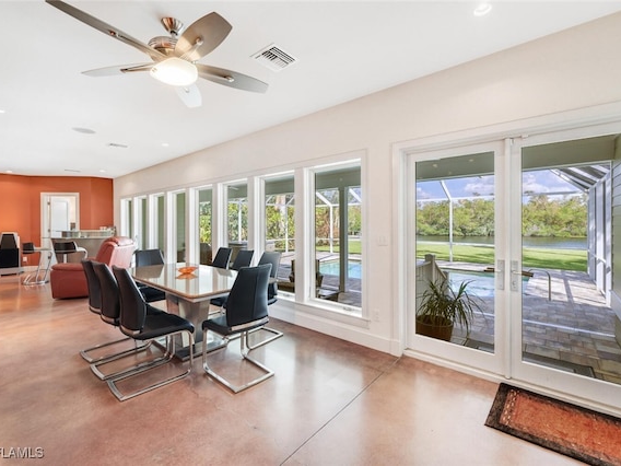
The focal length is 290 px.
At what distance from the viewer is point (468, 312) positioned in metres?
2.82

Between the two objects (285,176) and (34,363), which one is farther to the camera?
(285,176)

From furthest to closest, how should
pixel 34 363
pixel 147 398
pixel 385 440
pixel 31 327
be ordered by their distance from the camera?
pixel 31 327
pixel 34 363
pixel 147 398
pixel 385 440

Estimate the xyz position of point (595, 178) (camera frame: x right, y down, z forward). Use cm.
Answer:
(225, -43, 223)

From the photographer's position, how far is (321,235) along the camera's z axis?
4.19 meters

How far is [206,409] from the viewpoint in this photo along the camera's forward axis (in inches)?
86.9

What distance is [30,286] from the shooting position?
6.64 m

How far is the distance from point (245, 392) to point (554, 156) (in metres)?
3.21

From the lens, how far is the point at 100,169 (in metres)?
7.57

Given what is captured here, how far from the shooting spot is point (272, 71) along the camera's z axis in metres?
2.76

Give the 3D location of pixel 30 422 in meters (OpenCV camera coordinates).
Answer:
(-1.96, 1.33, 2.10)

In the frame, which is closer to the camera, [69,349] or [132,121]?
[69,349]

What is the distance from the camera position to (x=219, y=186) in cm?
534

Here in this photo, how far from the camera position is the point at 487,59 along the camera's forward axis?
2460 millimetres

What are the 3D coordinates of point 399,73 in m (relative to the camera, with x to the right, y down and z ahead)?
(0.86, -1.53, 2.77)

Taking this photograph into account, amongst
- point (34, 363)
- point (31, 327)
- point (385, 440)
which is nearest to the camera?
point (385, 440)

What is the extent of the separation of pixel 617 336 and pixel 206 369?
134 inches

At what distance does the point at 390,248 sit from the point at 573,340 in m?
1.67

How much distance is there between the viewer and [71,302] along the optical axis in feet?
17.3

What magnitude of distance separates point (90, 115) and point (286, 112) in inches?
102

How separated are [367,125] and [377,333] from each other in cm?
231

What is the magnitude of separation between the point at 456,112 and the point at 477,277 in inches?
61.6

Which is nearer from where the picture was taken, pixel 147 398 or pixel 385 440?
pixel 385 440
